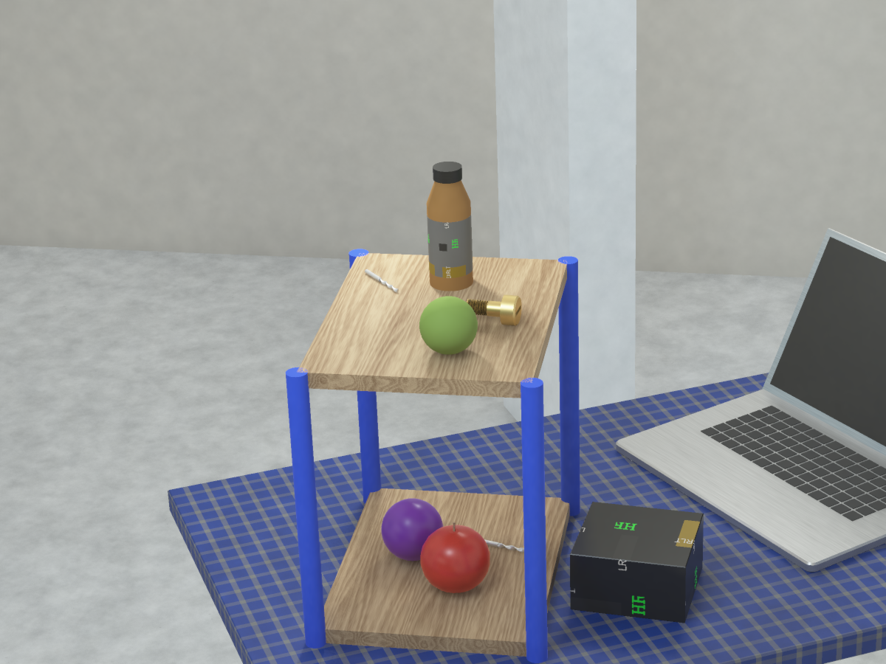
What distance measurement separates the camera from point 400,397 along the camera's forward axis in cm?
441.6

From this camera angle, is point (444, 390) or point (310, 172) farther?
point (310, 172)

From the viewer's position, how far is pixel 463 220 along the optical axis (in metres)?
2.183

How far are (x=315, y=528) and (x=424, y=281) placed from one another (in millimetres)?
296

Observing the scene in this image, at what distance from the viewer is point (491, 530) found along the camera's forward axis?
2.341 m

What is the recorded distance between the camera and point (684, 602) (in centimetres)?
217.9

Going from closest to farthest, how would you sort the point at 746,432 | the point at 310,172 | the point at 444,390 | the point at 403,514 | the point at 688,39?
the point at 444,390 → the point at 403,514 → the point at 746,432 → the point at 688,39 → the point at 310,172

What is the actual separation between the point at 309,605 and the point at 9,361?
2.622 metres

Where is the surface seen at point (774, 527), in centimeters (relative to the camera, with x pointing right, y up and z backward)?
(36.4, -21.5, -233.4)

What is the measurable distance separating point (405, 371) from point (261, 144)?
3021mm

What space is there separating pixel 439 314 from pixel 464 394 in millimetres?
81

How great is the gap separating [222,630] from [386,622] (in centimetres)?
150.9

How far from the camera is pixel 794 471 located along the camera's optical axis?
96.29 inches

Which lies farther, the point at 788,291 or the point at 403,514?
the point at 788,291

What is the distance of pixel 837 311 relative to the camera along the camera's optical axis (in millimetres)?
2569

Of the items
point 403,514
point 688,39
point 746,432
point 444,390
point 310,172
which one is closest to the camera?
point 444,390

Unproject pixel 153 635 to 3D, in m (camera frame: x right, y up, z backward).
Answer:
(-0.493, -0.519, -3.633)

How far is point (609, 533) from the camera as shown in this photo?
222.7 cm

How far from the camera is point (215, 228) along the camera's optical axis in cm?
511.7

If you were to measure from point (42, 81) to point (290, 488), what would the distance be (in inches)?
109.46

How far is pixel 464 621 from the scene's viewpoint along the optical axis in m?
2.177

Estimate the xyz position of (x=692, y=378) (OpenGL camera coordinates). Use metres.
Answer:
(0.522, -0.098, -4.446)
